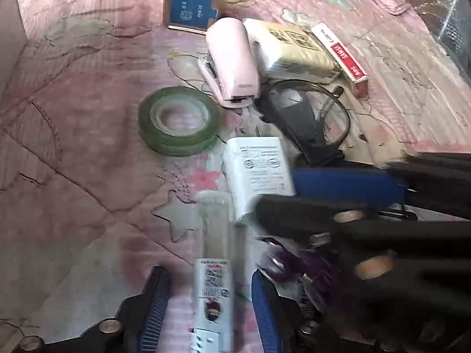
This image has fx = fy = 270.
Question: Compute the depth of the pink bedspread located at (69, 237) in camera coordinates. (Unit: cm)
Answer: 11.9 cm

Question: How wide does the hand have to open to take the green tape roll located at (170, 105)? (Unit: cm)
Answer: 4.9 cm

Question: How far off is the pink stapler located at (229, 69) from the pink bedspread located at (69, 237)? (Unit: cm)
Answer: 13.0 cm

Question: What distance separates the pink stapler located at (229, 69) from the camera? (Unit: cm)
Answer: 15.0 cm

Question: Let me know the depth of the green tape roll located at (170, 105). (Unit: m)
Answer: 0.158 m

